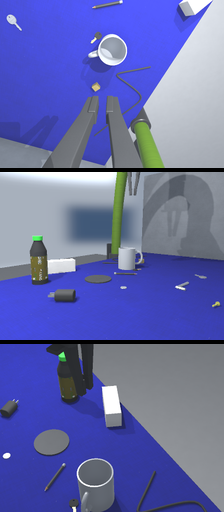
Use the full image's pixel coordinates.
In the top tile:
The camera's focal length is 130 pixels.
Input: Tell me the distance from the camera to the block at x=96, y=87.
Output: 472 mm
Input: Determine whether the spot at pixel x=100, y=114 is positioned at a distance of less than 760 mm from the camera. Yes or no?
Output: yes
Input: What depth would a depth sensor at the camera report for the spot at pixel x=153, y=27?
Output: 416 mm
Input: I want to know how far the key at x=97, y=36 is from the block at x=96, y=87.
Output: 173 mm
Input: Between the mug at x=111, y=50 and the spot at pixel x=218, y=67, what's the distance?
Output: 1439 mm
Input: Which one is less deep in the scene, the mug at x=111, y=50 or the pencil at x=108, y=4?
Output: the pencil
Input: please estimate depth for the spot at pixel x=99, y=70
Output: 470 mm
